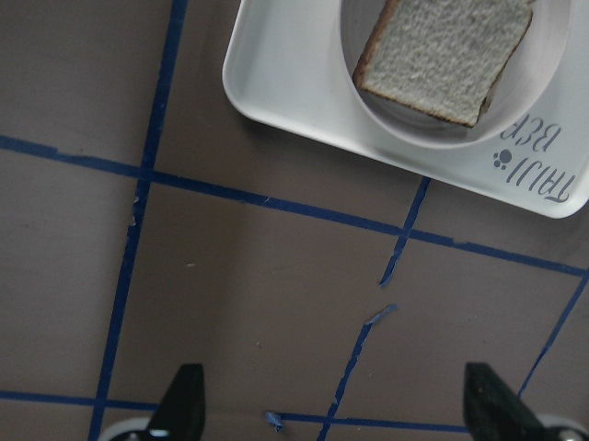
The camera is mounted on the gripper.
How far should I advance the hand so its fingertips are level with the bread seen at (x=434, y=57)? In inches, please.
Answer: 7.3 in.
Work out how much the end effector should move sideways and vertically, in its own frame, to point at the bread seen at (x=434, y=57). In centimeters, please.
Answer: Right 9.1 cm / up 16.3 cm.
